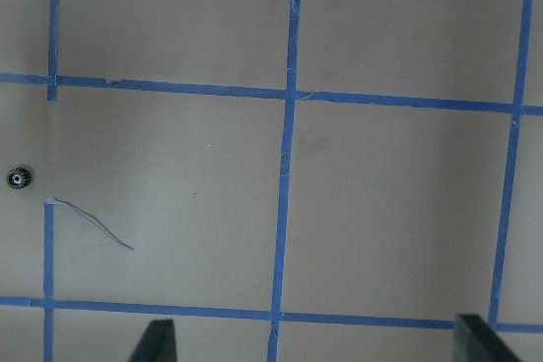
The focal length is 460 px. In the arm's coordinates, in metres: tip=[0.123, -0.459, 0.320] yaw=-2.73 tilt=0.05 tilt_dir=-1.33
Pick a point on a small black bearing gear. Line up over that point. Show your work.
Small black bearing gear: at (18, 177)
Where the gripper would land: (288, 203)
Error right in the picture ≈ -0.281 m
Error up in the picture ≈ 0.034 m
Picture right, in the arm's axes = (cos(yaw), sin(yaw)) = (cos(-2.73), sin(-2.73)) = (-0.916, -0.400)
Picture up, in the arm's axes = (-sin(yaw), cos(yaw)) = (0.400, -0.916)
Move = error right × picture right + error up × picture up = -0.281 × (-0.916, -0.400) + 0.034 × (0.400, -0.916) = (0.271, 0.081) m
Target = tip + move = (0.123, -0.459) + (0.271, 0.081) = (0.394, -0.378) m
Distance to move = √(0.271² + 0.081²) = 0.283 m
Lined up before the move (within 0.02 m)? 0.283 ≥ 0.02, so no
